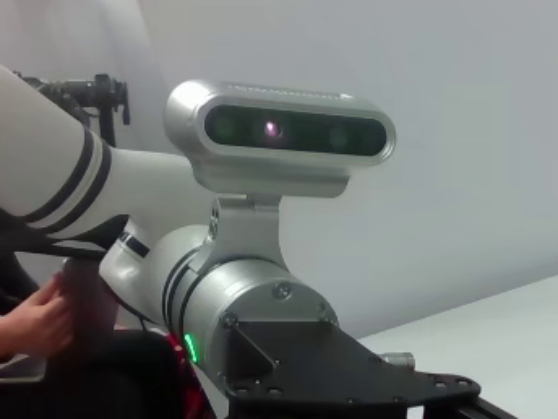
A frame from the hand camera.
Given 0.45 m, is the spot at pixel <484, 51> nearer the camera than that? No.
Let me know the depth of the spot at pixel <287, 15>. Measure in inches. 30.6
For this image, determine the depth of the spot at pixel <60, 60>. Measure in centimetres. 452.0
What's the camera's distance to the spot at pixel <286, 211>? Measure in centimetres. 80.5
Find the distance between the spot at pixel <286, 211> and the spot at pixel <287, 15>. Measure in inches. 6.1
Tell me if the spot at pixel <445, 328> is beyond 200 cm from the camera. No.
